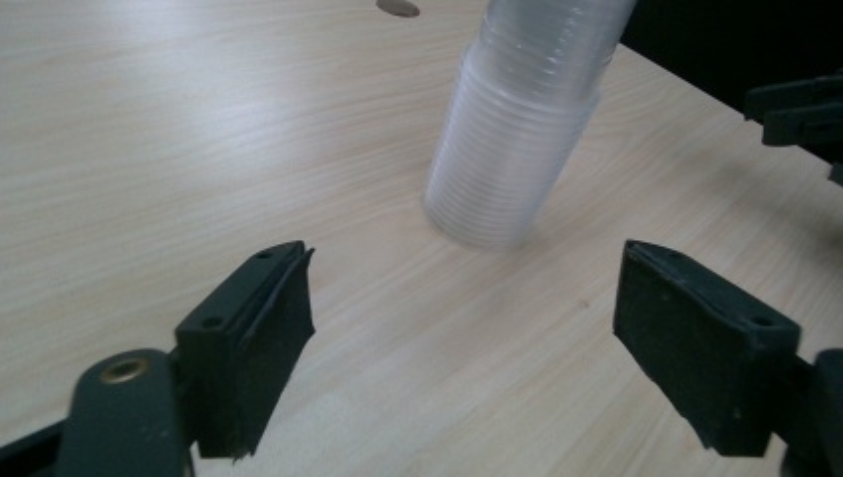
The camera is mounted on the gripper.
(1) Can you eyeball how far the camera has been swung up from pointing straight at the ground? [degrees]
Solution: 43
